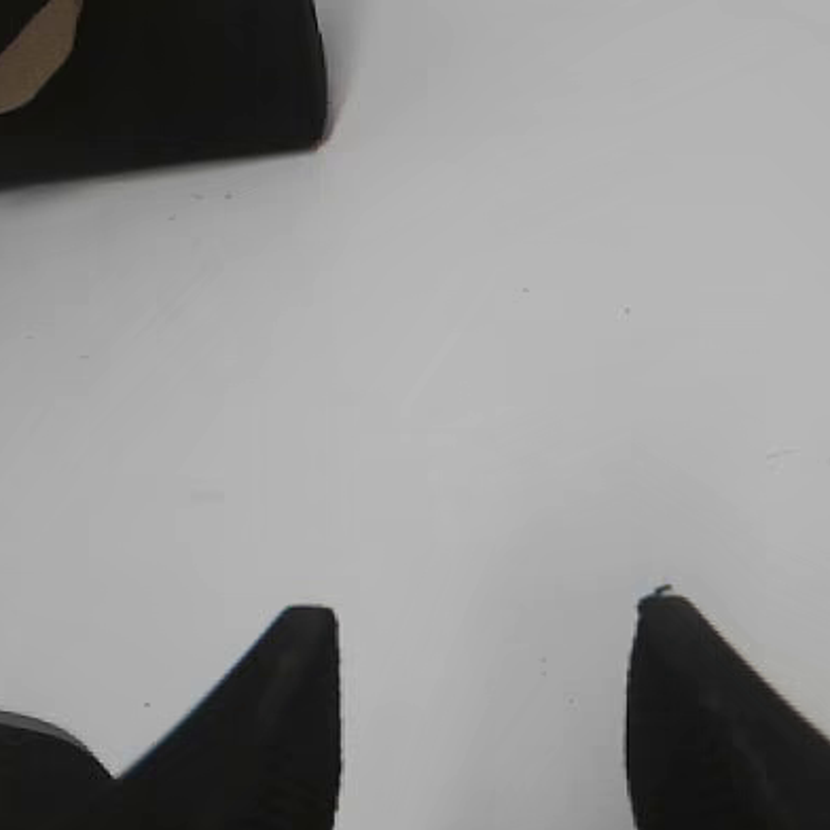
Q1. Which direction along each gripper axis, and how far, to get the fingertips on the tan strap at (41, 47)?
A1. left by 16.9 centimeters, up by 5.4 centimeters, forward by 34.6 centimeters

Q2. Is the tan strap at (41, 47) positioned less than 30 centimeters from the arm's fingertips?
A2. no

